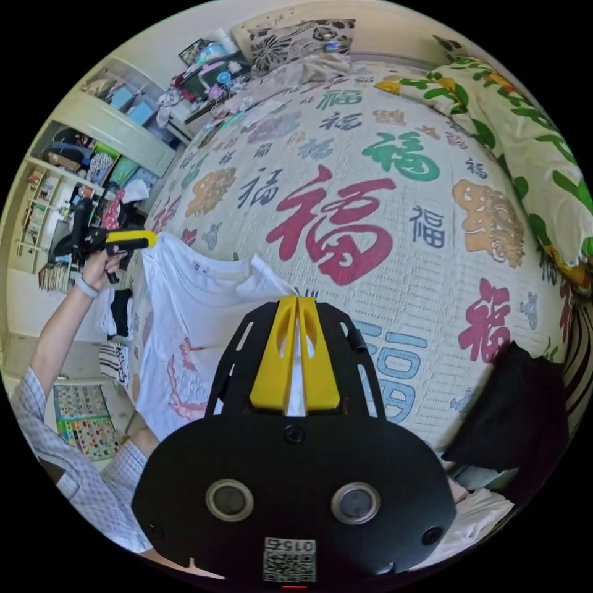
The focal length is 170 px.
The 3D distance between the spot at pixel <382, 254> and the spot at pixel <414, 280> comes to 58 mm.
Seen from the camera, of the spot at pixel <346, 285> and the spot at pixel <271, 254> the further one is the spot at pixel <271, 254>.
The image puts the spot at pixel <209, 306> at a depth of 342 mm.
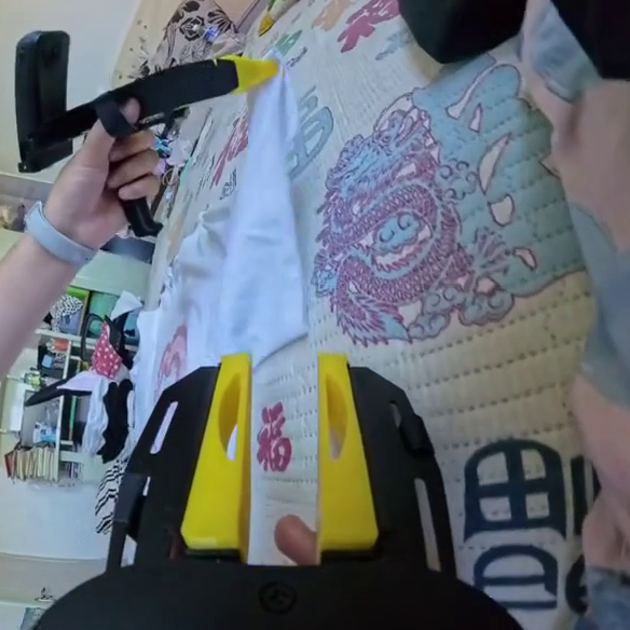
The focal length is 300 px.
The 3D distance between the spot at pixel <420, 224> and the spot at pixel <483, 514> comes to 145 mm.
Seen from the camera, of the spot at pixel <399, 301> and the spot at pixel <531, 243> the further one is the spot at pixel <399, 301>.
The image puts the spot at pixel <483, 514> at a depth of 96 mm.
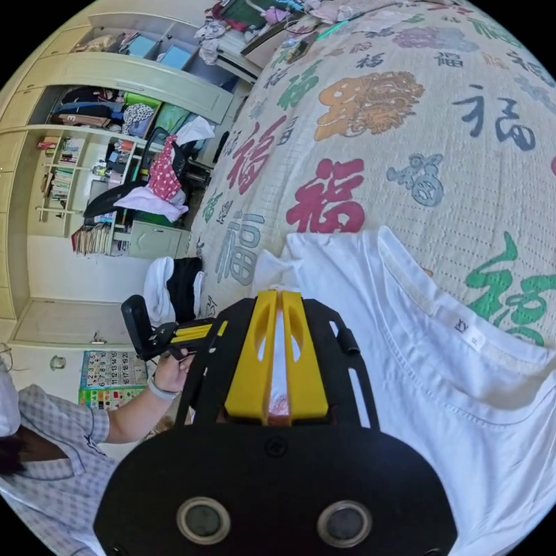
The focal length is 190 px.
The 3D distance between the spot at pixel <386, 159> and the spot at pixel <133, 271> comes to 3047 mm.
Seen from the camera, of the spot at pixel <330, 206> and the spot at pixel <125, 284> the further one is the spot at pixel <125, 284>.
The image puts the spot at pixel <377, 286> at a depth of 175 mm.
